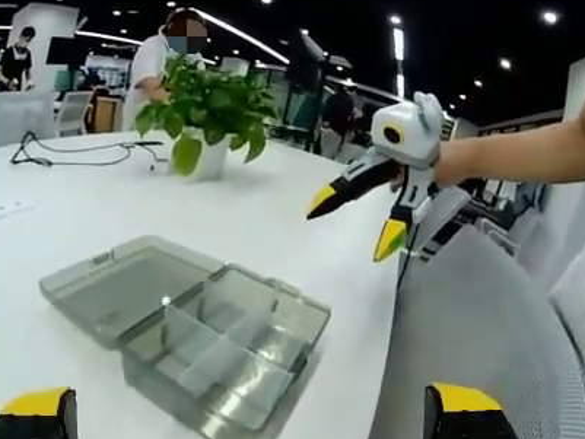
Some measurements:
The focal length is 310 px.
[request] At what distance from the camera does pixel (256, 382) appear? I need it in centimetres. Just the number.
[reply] 20.0
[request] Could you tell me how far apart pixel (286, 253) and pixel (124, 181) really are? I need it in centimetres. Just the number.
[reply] 38.7
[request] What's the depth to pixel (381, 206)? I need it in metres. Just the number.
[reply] 1.043
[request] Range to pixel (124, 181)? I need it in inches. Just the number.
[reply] 23.0
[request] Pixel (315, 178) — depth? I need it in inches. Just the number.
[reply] 44.9
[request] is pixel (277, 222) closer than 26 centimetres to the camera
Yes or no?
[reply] No.
